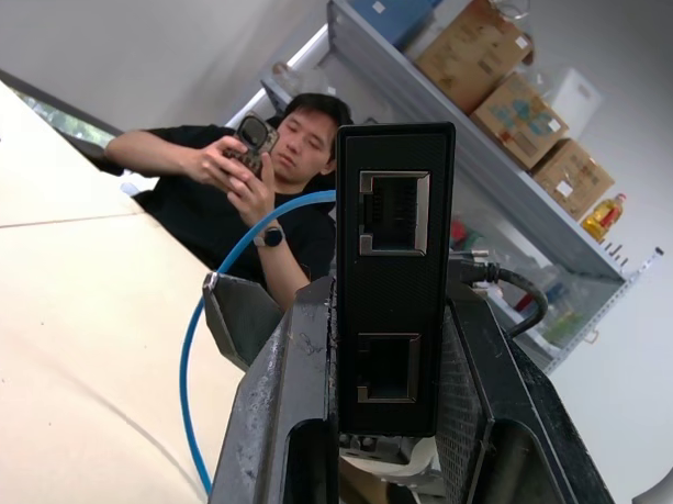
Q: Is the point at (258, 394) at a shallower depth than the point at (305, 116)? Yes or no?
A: Yes.
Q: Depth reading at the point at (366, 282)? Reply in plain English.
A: Maybe 81 mm.
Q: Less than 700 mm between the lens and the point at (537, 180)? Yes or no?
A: No.
